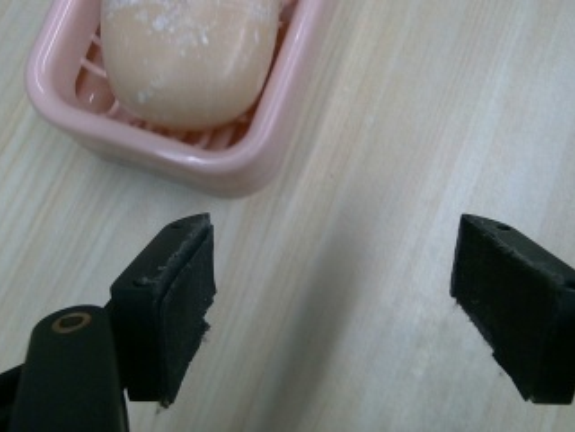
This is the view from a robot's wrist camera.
Which one is less deep in the scene, the peach-coloured soap bar near column 185, row 56 or point column 274, row 380?
1: point column 274, row 380 2: the peach-coloured soap bar near column 185, row 56
Answer: 2
How far from point column 509, row 63 is the peach-coloured soap bar near column 185, row 56?
1: 21.2 cm 2: 33.5 cm 3: 13.4 cm
Answer: 3
So how far away from us is point column 563, row 20 in this picture?
1: 24.6 cm 2: 16.4 cm
Answer: 2
What is the Euclidean distance between point column 90, row 85 and point column 464, row 76?
1: 4.6 cm 2: 8.3 cm 3: 14.9 cm 4: 26.7 cm
Answer: 3
What's the distance from my viewpoint to point column 464, row 76?
1: 16.2 cm 2: 2.5 cm 3: 8.7 cm 4: 4.7 cm
Answer: 1
Can you tell if point column 509, row 63 is more than 30 cm away from the camera?
1: Yes 2: No
Answer: 2
Where along the depth axis is point column 243, row 346, counting from the camera?
1: 14.8 cm 2: 28.6 cm
Answer: 1
Straight-line distance, point column 243, row 346 to point column 563, row 20?
1: 11.1 cm 2: 19.2 cm
Answer: 2
